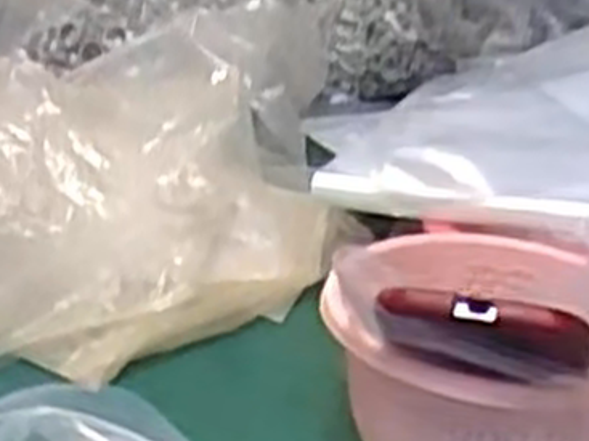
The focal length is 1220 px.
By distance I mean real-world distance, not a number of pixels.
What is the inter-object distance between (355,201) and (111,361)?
0.16 meters

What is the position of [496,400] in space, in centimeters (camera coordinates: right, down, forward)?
(7.9, 7.2, 52.3)

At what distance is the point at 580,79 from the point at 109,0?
18.28 inches

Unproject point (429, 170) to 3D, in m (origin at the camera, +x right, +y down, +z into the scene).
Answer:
(0.068, -0.026, 0.656)

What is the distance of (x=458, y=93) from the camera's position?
806 mm

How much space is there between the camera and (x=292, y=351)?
0.70 meters

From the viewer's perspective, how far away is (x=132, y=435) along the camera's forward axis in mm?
418

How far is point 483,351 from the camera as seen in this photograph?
502 mm

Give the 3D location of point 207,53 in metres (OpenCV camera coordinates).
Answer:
(-0.062, -0.120, 0.880)

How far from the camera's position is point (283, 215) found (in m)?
0.80

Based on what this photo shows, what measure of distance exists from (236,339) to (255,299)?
27mm

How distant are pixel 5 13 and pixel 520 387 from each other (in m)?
0.81

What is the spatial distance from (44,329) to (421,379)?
9.20 inches

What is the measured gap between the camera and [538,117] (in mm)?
718

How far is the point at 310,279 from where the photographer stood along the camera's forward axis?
0.75 meters

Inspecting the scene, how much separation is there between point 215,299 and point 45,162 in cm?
13.4

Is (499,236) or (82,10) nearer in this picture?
(499,236)

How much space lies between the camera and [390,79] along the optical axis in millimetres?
1039

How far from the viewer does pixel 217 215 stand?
688mm
